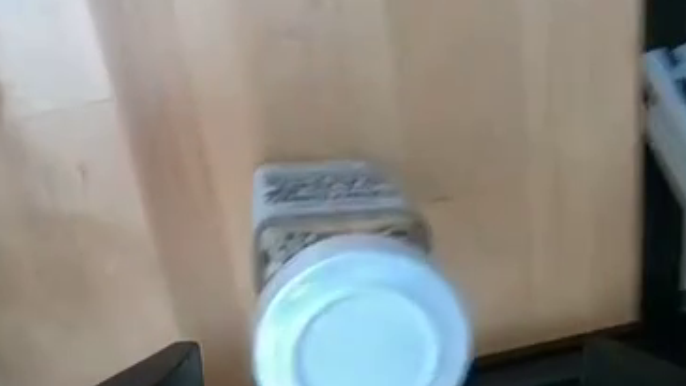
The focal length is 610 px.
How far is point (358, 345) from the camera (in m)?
0.12
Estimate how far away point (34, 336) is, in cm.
22.3
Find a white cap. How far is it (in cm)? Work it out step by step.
Location: (364, 325)
Opposite edges: (255, 339), (471, 339)
Span in the image = 471 - 255 = 216 px
Actual span: about 4.3 cm
Distance = focal length * actual span / span in the image = 610 * 4.3 / 216 = 12.1 cm
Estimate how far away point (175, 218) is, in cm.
21.5
